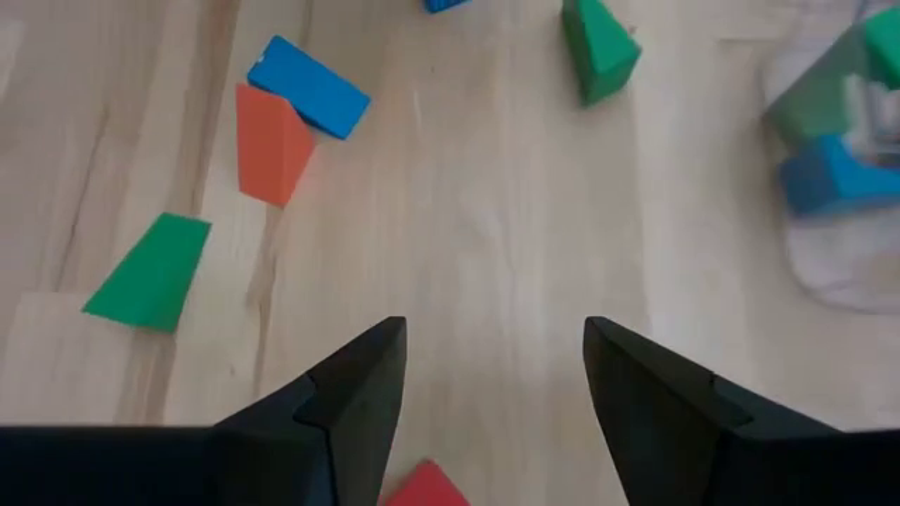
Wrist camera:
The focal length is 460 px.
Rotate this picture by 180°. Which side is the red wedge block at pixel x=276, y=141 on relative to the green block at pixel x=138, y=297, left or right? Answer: left
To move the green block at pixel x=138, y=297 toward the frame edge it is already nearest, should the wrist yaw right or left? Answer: right
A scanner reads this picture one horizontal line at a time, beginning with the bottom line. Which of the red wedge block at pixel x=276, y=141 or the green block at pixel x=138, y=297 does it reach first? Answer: the green block
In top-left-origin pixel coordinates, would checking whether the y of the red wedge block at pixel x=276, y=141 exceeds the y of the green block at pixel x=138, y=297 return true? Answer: no
